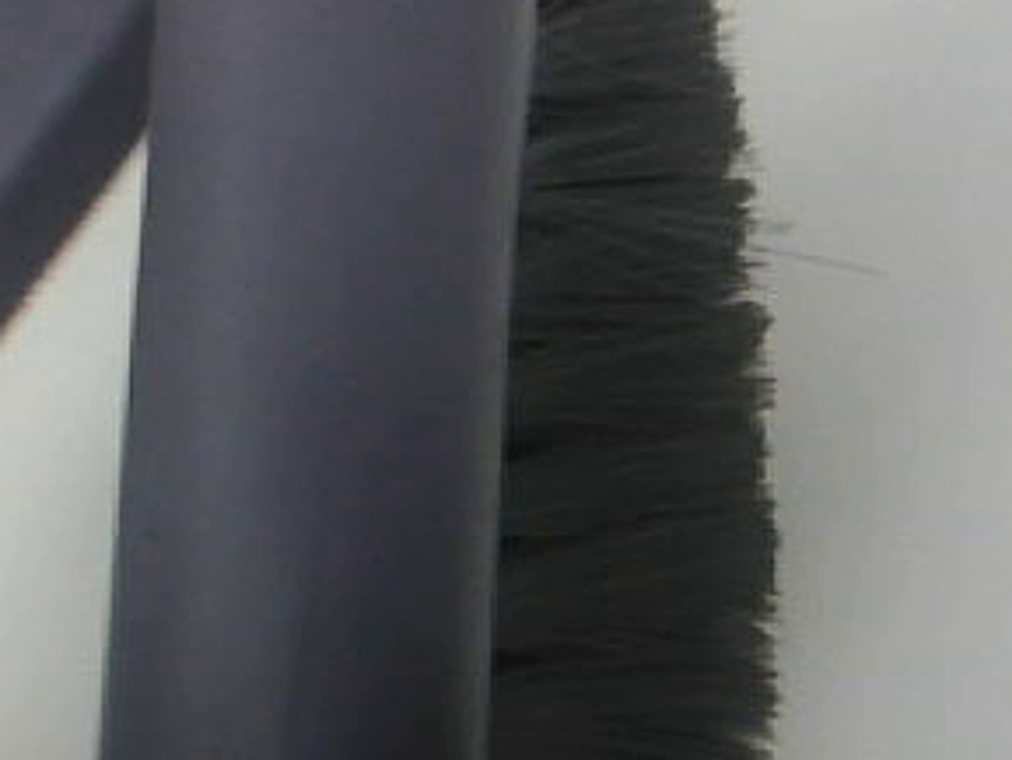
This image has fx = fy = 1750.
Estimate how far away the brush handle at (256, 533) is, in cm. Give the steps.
True span ~ 2.4 cm
Edges: (121, 525), (492, 547)
Span in pixels = sqrt((492 - 121)**2 + (547 - 525)**2) = 372 px
Distance = focal length * true span / span in pixels = 1750 * 2.4 / 372 = 11.3 cm
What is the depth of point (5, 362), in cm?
18.5
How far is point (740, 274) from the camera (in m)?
0.190
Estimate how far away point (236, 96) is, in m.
0.110
